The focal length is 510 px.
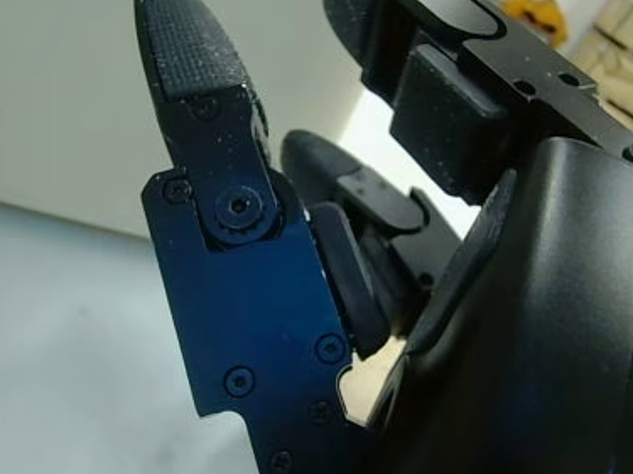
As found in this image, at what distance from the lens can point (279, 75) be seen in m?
0.190

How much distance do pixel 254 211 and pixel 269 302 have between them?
0.53 inches

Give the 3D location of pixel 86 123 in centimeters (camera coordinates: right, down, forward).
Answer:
(-7.9, -3.9, 19.0)

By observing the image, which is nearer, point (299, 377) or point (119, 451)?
point (299, 377)

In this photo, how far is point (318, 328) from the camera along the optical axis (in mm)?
73

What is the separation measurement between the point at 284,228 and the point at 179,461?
0.394 feet

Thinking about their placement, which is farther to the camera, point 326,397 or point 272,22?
point 272,22

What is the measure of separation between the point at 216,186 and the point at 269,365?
0.027 m

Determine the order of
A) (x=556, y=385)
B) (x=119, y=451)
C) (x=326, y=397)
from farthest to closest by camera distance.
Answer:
(x=119, y=451) > (x=326, y=397) > (x=556, y=385)

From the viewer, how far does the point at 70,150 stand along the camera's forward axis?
195 mm

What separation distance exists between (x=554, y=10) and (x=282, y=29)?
391.4 centimetres

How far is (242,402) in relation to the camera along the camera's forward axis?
2.86 inches

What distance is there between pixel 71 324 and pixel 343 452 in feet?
0.475

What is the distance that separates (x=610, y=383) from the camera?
5.0 cm

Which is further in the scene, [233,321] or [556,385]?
[233,321]

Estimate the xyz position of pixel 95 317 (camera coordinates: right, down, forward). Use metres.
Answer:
(-0.078, 0.029, 0.192)

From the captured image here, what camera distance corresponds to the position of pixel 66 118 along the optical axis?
0.618ft

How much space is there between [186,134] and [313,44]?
4.70 inches

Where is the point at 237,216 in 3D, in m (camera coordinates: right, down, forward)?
(-0.011, -0.003, 0.077)

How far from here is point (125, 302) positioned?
0.202 metres

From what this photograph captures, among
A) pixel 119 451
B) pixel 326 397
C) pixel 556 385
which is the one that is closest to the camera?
pixel 556 385

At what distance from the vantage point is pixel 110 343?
0.186 metres

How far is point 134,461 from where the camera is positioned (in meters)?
0.159
